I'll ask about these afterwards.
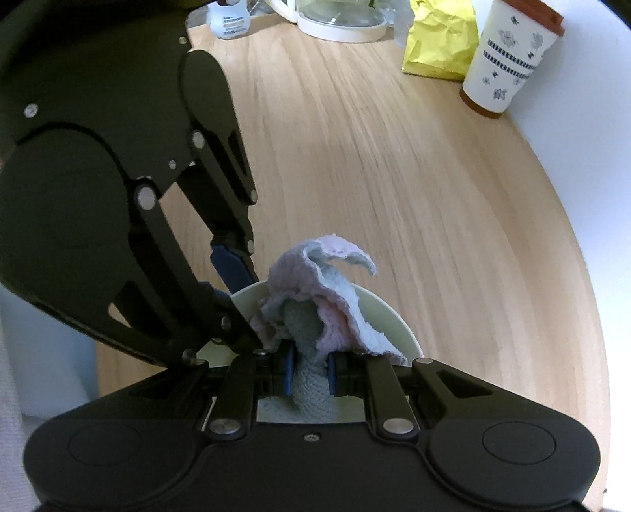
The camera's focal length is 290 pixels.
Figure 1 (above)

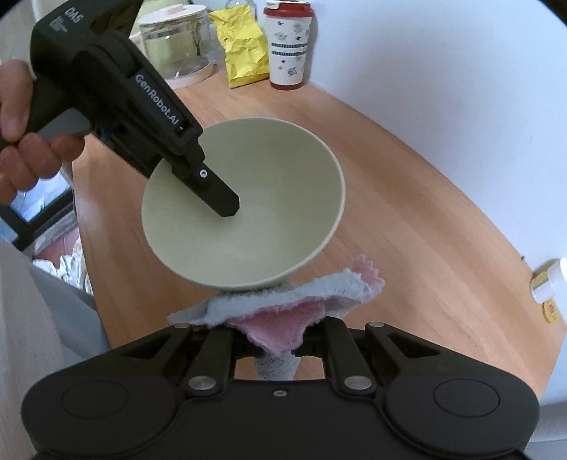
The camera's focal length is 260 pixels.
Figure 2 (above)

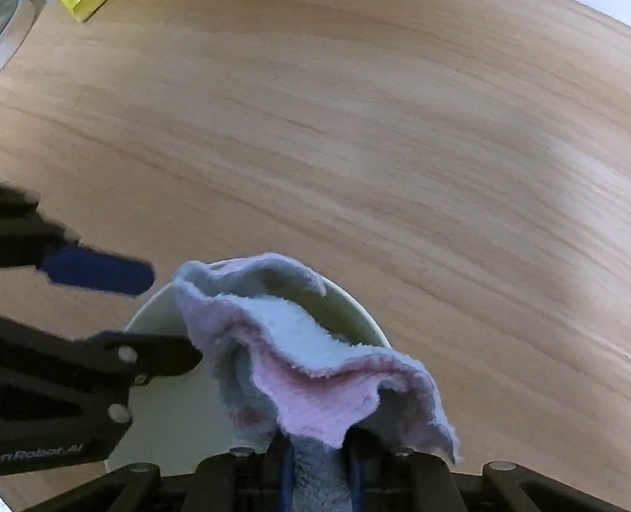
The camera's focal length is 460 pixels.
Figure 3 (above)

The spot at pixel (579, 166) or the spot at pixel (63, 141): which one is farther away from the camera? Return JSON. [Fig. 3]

{"result": "spot at pixel (63, 141)"}

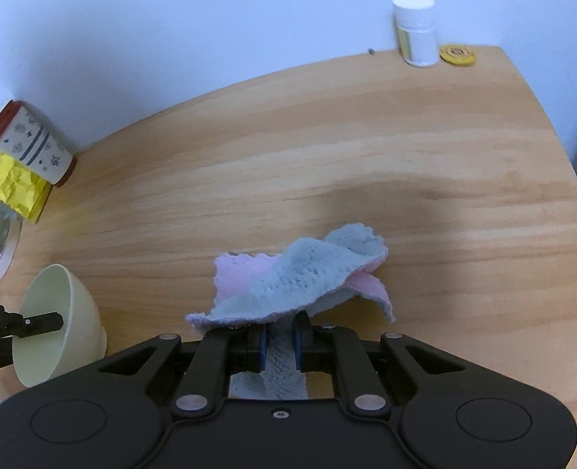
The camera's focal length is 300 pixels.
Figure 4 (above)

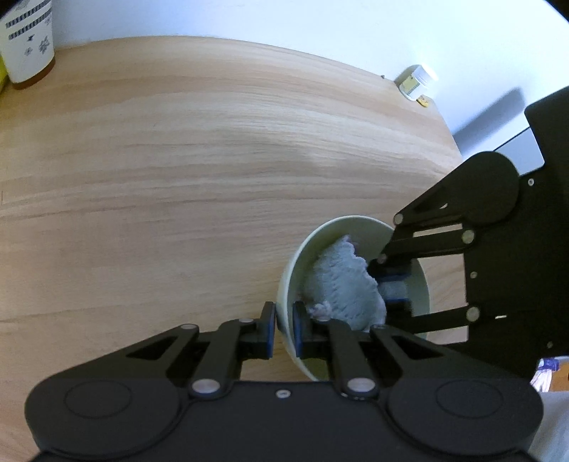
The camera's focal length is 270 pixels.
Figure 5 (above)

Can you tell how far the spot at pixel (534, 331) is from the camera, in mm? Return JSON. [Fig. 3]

{"result_mm": 198}

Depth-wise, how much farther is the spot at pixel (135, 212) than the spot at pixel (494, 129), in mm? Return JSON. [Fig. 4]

{"result_mm": 122}

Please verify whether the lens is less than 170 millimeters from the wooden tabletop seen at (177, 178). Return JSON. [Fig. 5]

{"result": false}

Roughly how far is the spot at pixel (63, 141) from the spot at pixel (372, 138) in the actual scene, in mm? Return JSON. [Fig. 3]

{"result_mm": 241}

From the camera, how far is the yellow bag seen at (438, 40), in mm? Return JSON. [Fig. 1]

{"result_mm": 270}

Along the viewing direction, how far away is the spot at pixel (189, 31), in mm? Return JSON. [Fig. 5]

{"result_mm": 276}

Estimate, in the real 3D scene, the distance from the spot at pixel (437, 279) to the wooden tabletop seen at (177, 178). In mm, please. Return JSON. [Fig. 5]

{"result_mm": 325}

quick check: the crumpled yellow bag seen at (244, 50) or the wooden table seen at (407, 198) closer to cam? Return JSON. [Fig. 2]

{"result": "wooden table"}

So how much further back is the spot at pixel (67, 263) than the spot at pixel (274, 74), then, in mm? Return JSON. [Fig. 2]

{"result_mm": 579}

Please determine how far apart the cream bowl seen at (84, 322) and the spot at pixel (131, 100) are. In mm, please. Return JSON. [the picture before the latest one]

{"result_mm": 316}

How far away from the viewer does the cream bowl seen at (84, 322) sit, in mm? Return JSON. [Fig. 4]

{"result_mm": 177}

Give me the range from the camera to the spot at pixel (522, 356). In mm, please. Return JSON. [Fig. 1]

{"result_mm": 211}

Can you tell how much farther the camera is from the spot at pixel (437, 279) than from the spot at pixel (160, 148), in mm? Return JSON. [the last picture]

{"result_mm": 84}

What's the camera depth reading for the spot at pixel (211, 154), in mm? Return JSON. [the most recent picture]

{"result_mm": 244}

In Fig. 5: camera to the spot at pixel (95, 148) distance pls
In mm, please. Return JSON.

{"result_mm": 200}

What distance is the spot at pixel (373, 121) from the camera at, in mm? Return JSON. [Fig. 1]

{"result_mm": 291}

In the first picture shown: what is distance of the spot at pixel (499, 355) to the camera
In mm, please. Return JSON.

{"result_mm": 213}

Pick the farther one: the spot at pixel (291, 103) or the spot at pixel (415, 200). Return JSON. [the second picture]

{"result": "spot at pixel (291, 103)"}

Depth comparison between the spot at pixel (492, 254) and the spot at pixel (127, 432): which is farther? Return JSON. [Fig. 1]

{"result": "spot at pixel (492, 254)"}

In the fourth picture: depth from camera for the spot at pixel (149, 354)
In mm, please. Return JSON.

{"result_mm": 77}

